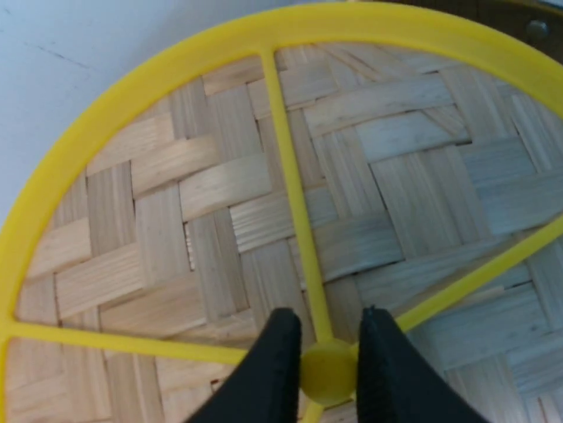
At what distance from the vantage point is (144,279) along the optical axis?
0.484ft

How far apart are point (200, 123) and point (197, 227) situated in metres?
0.03

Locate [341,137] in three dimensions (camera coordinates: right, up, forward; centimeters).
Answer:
(1.7, 2.1, 14.8)

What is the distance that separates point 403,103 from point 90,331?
4.24 inches

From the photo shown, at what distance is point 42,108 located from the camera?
26.8 cm

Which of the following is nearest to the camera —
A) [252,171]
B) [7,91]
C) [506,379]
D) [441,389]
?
[441,389]

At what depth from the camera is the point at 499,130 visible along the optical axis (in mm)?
144

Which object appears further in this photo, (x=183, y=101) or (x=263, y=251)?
(x=183, y=101)

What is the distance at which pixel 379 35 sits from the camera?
15.8cm

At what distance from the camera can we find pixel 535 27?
0.21 metres

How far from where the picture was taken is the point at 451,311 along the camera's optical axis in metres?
0.13

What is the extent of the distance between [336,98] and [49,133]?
0.18 metres

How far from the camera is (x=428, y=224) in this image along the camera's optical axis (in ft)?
0.44

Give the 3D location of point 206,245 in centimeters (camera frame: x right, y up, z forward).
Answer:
(-2.0, -0.9, 14.5)

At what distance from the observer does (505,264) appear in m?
0.13

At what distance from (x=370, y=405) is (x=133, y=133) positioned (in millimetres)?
110

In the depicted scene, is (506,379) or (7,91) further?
(7,91)

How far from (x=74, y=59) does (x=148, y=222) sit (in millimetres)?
142

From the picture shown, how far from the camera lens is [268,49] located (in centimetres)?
16.3

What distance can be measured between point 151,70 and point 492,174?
0.11 m

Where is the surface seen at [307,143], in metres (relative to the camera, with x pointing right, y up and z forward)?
(0.007, 0.019, 0.150)

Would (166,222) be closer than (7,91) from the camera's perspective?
Yes

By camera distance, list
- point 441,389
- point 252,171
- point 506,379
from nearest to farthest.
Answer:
1. point 441,389
2. point 506,379
3. point 252,171
